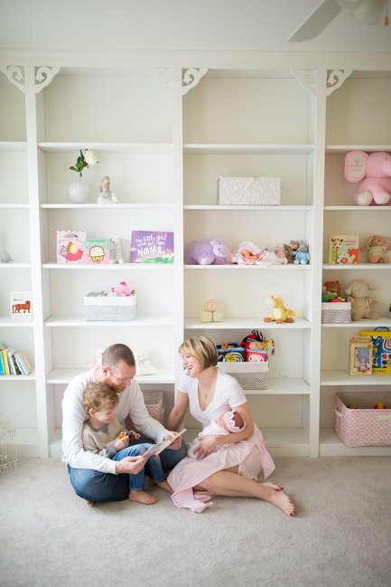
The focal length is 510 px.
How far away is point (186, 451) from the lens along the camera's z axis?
306 cm

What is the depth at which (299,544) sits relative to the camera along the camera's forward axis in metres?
2.36

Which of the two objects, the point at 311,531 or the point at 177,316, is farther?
the point at 177,316

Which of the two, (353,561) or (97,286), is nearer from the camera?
(353,561)

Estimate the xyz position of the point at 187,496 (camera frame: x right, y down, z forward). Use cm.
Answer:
(-4, 109, 271)

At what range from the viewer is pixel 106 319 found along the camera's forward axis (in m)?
3.29

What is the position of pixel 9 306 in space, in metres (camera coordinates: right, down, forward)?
(-1.30, 0.09, 3.52)

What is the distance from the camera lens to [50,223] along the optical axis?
3.46 metres

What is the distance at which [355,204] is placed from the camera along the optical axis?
3.45 metres

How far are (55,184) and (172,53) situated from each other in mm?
1147

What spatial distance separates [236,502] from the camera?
8.94 ft

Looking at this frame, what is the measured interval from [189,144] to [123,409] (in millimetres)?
1689

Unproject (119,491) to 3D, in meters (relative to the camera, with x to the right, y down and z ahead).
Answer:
(-0.41, 1.06, 2.71)

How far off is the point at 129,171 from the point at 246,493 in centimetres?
216

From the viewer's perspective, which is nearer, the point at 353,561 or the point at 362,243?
the point at 353,561

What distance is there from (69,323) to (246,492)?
149 centimetres

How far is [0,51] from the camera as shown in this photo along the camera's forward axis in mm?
2980

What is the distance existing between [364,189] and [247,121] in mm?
902

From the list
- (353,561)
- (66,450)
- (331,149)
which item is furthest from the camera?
(331,149)

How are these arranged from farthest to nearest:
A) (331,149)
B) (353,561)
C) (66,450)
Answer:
(331,149) > (66,450) > (353,561)

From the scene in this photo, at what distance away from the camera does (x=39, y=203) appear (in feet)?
10.3

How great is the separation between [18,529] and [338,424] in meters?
2.09

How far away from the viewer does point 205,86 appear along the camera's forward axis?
11.1 ft
